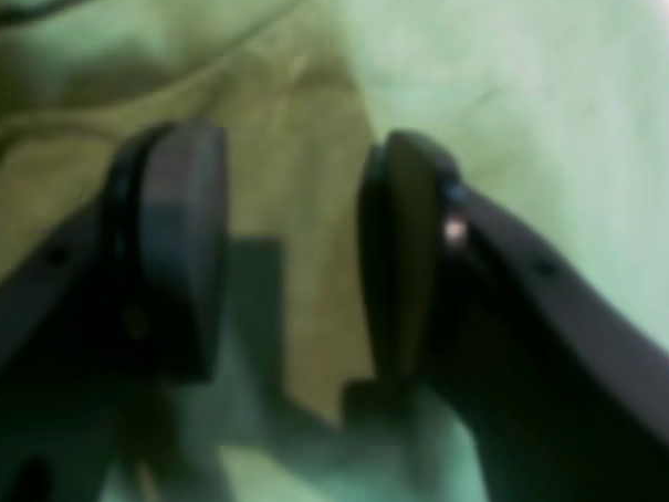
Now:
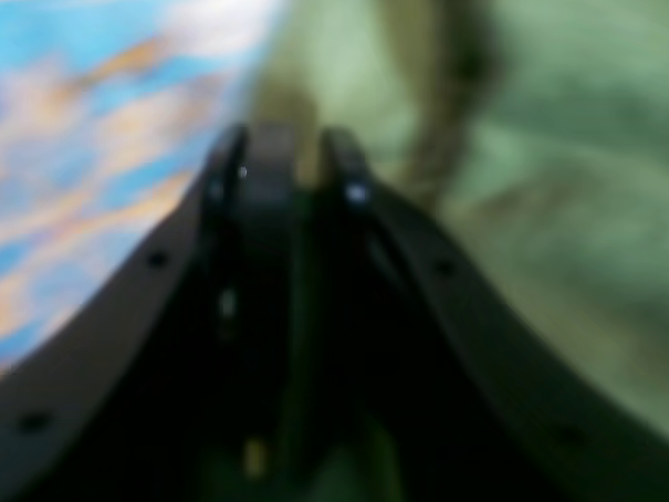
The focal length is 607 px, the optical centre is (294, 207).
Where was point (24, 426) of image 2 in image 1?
on the gripper
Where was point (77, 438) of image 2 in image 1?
on the gripper
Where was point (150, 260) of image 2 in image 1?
on the gripper
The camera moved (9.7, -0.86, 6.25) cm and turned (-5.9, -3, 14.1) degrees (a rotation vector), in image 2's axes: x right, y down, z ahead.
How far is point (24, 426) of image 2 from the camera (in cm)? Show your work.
Match in image 1: it moves with the camera, so can't triangulate
Depth ~ 5.6 cm
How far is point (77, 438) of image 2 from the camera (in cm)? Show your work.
Match in image 1: it moves with the camera, so can't triangulate
Depth ~ 5.5 cm
